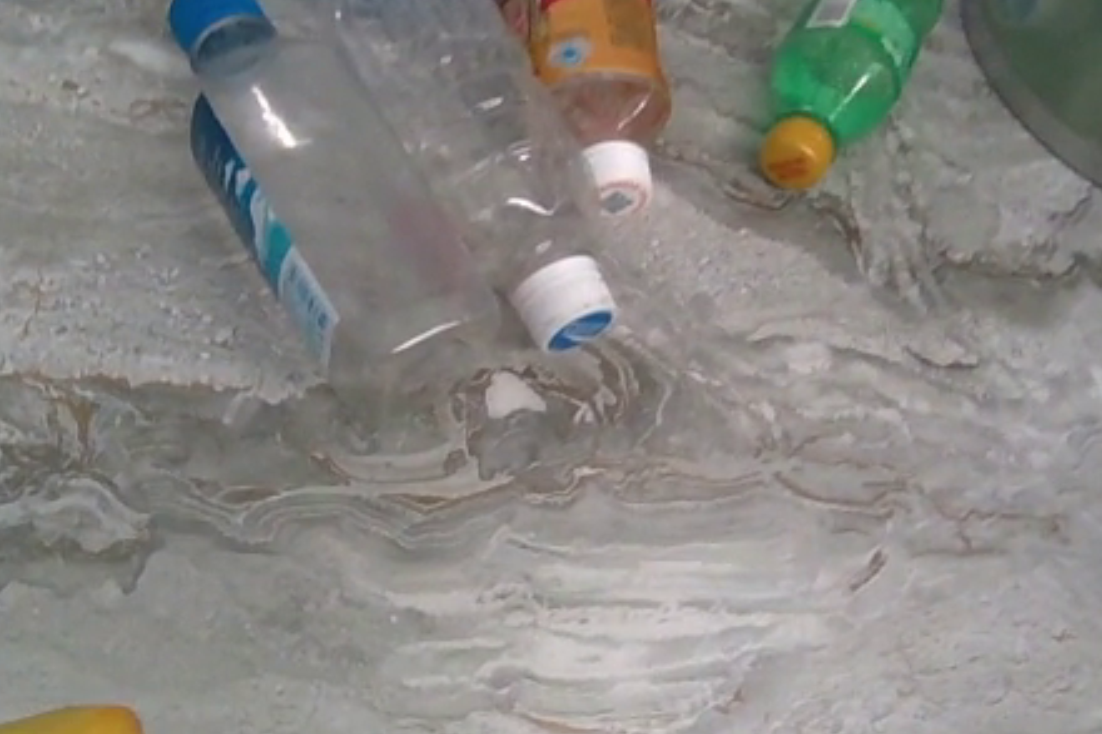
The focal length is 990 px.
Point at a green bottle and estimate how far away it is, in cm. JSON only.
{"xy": [855, 38], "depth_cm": 43.8}
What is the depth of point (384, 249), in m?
0.29
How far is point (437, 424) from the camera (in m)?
0.33
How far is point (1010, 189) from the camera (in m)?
0.53
